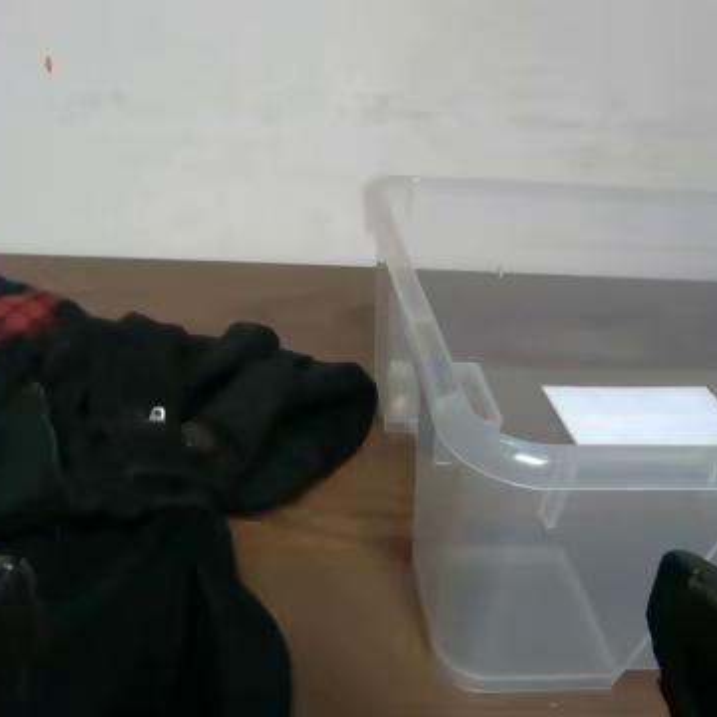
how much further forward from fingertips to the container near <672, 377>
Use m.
around 0.335 m

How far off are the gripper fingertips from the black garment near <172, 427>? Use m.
around 0.211 m

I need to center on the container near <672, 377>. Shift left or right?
right

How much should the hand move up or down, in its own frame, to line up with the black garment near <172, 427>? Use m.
down by 0.085 m

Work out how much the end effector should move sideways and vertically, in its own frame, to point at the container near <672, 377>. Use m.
right by 0.244 m, down by 0.140 m

